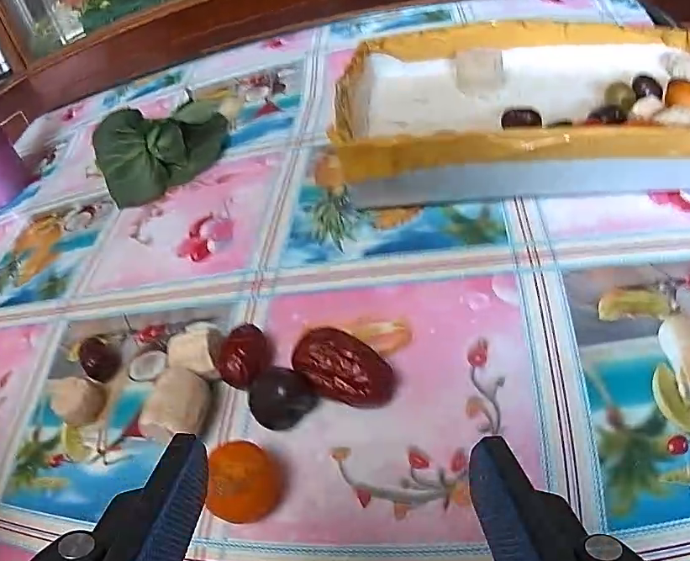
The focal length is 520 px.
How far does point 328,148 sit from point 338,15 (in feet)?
3.11

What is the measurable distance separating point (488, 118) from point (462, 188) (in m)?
0.10

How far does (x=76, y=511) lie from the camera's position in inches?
8.16

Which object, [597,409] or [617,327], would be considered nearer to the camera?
[597,409]

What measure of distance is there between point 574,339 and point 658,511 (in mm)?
86

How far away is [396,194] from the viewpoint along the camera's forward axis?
0.29 meters

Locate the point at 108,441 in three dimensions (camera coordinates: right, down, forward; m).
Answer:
(-0.120, 0.081, 0.233)

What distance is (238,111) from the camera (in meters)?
0.46

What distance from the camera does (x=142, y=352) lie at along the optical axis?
26.9 centimetres

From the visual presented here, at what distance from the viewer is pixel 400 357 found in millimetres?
229

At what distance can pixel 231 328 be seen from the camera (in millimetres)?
264

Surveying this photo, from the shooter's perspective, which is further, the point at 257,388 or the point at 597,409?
the point at 257,388

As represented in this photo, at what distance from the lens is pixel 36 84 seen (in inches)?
50.04

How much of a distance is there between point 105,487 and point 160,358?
0.08 m

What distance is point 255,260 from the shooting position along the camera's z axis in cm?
29.9

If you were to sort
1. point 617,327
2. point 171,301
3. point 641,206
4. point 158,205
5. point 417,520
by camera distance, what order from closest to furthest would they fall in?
point 417,520 → point 617,327 → point 641,206 → point 171,301 → point 158,205

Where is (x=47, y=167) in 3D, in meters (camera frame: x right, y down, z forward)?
(-0.343, -0.135, 0.518)

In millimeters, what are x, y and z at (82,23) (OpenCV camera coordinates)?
(-734, -737, 1196)

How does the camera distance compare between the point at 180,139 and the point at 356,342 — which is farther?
the point at 180,139

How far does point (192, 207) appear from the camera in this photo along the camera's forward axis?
35.8cm

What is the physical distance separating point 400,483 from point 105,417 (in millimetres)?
158

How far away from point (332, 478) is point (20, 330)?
0.26m

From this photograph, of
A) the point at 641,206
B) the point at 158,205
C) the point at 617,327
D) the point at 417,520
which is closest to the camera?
the point at 417,520
